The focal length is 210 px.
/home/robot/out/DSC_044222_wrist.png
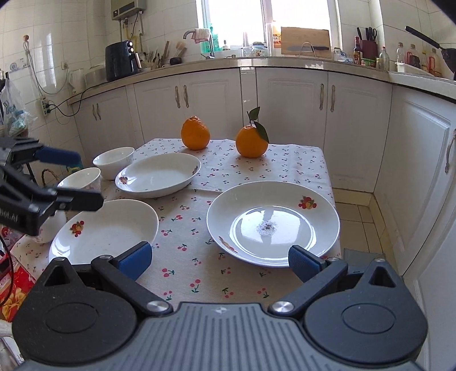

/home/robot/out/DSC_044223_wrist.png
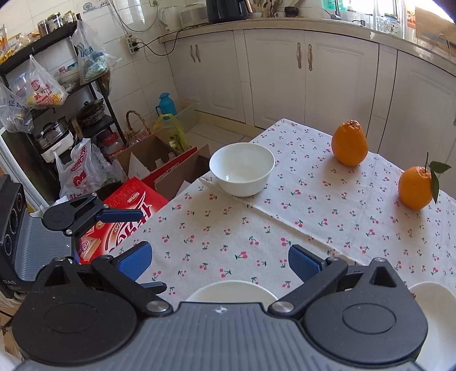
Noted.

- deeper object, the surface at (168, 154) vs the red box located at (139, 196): The surface at (168, 154).
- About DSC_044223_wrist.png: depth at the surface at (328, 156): 0.42 metres.
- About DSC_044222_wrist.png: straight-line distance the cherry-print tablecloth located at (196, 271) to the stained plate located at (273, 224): 0.13 metres.
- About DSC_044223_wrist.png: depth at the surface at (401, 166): 0.78 metres.
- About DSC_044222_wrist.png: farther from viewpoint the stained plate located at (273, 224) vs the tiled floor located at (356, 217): The tiled floor.
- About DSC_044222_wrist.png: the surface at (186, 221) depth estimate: 0.33 metres.
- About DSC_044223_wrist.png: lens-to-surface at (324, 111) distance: 0.96 metres.
